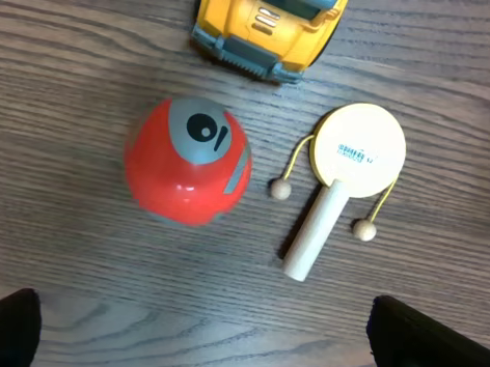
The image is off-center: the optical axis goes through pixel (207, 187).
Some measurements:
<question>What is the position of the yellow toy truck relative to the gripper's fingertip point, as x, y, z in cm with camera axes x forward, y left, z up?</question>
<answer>(4.1, -2.6, 9.5)</answer>
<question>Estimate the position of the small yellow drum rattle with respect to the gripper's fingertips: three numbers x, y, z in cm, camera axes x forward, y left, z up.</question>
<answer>(8.3, -8.1, 5.7)</answer>
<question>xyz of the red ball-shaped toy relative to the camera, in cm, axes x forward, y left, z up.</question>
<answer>(12.8, 0.7, 1.3)</answer>
